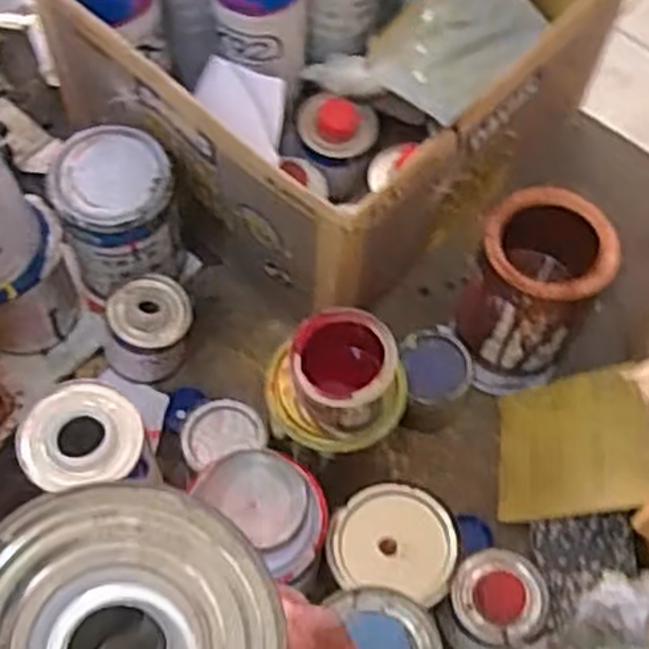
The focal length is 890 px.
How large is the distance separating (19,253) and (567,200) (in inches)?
17.98

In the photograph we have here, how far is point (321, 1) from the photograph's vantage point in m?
0.868

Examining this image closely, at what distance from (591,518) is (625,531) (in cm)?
2.9

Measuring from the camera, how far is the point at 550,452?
0.762m

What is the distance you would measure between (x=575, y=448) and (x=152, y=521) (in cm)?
61.4

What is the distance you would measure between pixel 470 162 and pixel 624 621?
0.386 m

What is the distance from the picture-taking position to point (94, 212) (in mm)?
758

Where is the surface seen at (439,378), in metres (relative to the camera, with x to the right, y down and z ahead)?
(0.099, 0.049, 0.782)

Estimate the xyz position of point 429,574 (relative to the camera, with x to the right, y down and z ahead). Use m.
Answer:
(0.078, 0.186, 0.647)

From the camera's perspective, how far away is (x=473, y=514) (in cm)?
77.7

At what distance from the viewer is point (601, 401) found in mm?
755

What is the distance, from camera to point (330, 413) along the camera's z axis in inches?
25.30

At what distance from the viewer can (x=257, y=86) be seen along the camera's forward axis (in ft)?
2.786

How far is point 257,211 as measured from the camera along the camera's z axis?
2.414ft

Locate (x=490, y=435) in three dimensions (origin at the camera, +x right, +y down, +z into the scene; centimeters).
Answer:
(14.9, 10.2, 80.6)

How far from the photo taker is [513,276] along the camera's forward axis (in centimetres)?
72.5

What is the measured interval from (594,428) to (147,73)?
0.462 metres
